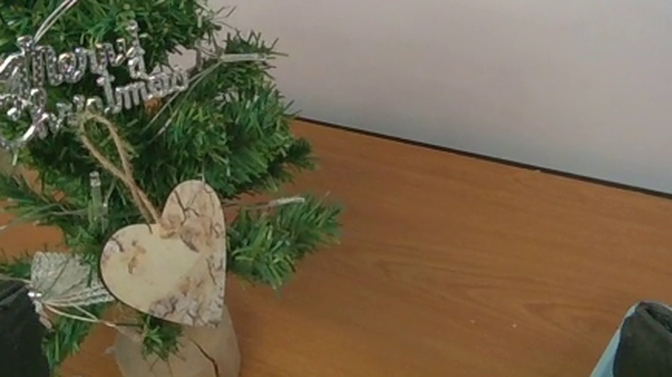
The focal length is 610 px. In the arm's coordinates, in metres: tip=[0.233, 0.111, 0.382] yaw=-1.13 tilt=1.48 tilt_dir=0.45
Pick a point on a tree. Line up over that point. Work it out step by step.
Tree: at (221, 130)
Spot straight below the gripper: below the picture
Error right in the picture: about -0.068 m
Error up in the picture: about 0.205 m
Picture right, in the arm's axes = (cos(yaw), sin(yaw)) = (cos(-1.13), sin(-1.13)) = (0.427, -0.904)
Picture up, in the arm's axes = (-sin(yaw), cos(yaw)) = (0.904, 0.427)
Move = error right * picture right + error up * picture up = -0.068 * (0.427, -0.904) + 0.205 * (0.904, 0.427) = (0.156, 0.149) m
Target = tip + move = (0.233, 0.111) + (0.156, 0.149) = (0.389, 0.260) m
Length of the move = sqrt(0.156^2 + 0.149^2) = 0.216 m
Lined up before moving (within 0.02 m)? 0.216 >= 0.02, so no
